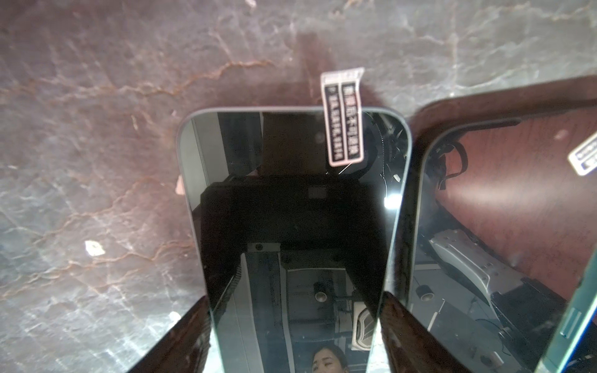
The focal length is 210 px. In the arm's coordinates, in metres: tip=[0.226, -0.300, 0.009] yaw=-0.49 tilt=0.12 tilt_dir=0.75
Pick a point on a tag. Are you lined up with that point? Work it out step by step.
Tag: pixel (340, 95)
Where the gripper would land: (294, 305)
Offset right in the image ~ 0.015 m
Offset up in the image ~ 0.082 m
Image right, in the arm's axes = (cos(yaw), sin(yaw)) = (cos(-0.49), sin(-0.49)) = (0.882, -0.471)
Image up, in the arm's axes = (-sin(yaw), cos(yaw)) = (0.471, 0.882)
Move = offset right * image right + offset up * image up = 0.015 * (0.882, -0.471) + 0.082 * (0.471, 0.882) = (0.052, 0.065) m
Goal = tip + move = (0.226, -0.300) + (0.052, 0.065) = (0.278, -0.235) m
Distance to move = sqrt(0.052**2 + 0.065**2) = 0.083 m
Lined up (within 0.02 m)? 0.083 >= 0.02, so no
